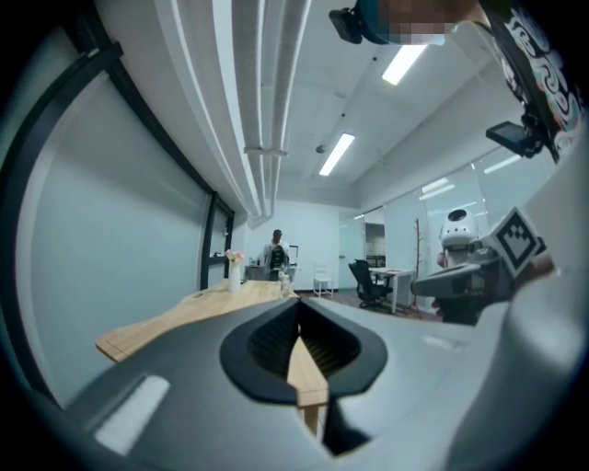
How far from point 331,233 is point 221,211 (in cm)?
318.0

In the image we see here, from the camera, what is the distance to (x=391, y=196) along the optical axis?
311.1 centimetres

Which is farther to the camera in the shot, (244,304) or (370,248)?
(370,248)

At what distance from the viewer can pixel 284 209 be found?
4126 millimetres

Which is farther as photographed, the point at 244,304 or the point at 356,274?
the point at 356,274

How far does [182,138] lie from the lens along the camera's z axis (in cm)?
70.9

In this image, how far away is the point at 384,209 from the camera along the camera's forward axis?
3433 mm

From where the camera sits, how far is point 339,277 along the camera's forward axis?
13.116ft

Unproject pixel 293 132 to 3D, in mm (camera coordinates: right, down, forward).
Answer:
(-64, -2187, 2625)

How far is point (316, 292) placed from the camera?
147.66 inches

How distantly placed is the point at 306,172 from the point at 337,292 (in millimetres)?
3810

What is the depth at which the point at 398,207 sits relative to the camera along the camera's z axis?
2910mm

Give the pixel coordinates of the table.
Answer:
[175, 316]

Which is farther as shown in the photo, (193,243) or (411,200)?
(411,200)

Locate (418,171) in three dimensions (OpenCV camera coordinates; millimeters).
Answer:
(2643, -1322, 2277)

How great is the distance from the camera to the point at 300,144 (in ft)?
9.91

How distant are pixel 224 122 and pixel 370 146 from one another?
3447 mm

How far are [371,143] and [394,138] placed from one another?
23.06 inches
